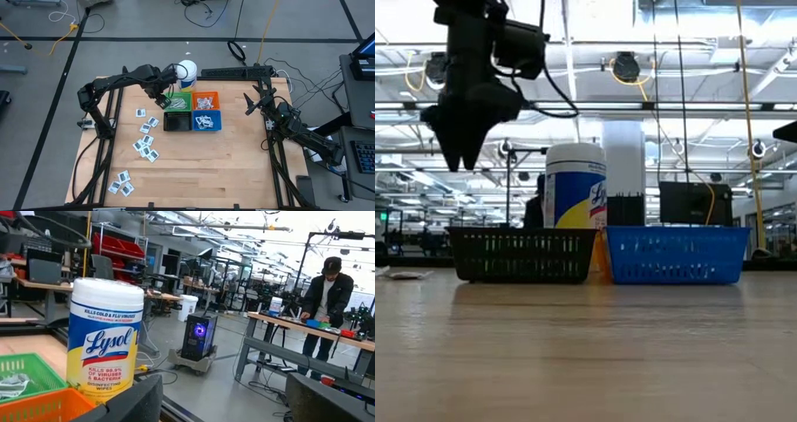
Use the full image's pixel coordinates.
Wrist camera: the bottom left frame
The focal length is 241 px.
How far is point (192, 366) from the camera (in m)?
2.79
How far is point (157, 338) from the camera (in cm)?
361.6
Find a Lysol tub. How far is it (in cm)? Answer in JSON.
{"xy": [106, 336], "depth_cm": 33.8}
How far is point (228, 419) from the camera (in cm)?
200.8
